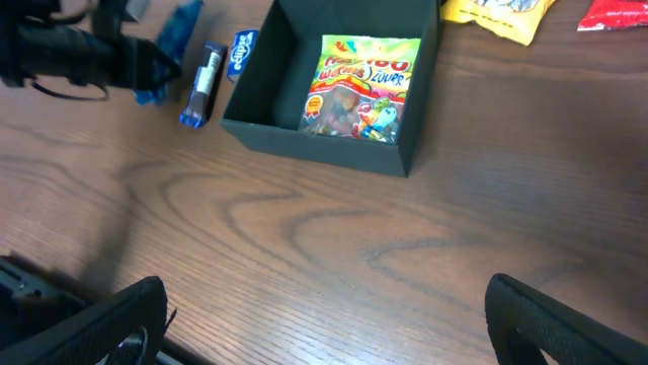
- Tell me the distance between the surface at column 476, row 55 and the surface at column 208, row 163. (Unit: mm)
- 361 mm
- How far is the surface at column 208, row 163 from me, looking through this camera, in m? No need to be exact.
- 0.45 m
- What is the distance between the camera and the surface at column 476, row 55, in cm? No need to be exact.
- 38 cm
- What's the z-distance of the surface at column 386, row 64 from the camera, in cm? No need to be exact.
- 39 cm
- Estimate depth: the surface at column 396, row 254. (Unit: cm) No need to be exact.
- 33 cm
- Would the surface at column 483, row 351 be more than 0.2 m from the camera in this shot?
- yes
